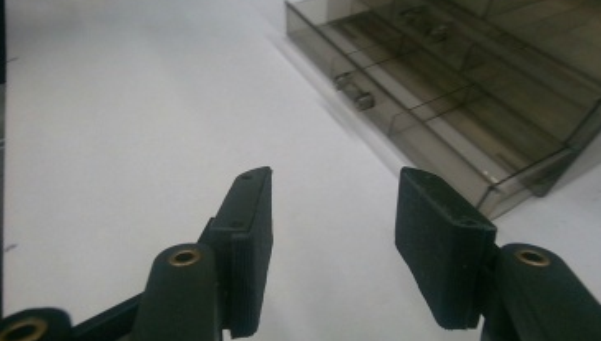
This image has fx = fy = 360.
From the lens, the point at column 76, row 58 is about 30cm away.
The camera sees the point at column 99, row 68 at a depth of 29cm.
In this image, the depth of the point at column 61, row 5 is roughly 36cm.
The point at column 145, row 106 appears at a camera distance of 26cm.
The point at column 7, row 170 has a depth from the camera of 22cm.
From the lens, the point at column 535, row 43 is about 18cm away.
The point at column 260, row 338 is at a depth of 16cm.
